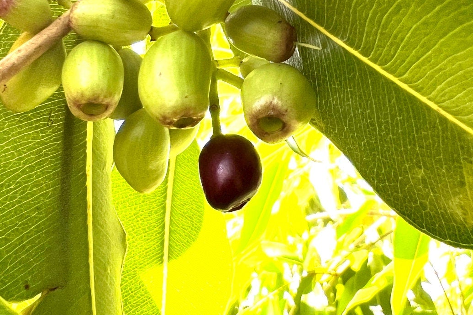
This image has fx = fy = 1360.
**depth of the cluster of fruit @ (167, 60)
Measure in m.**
0.269 m or so.

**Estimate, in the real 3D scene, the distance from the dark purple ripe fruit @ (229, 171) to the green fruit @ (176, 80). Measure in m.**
0.032 m or so.

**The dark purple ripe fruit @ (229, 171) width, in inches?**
About 0.5 in, judging by the image.

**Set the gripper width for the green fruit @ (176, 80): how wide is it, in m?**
About 0.014 m.

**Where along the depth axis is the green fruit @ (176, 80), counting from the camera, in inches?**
The depth is 10.5 in.

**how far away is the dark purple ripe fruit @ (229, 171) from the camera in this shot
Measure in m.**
Its depth is about 0.290 m.

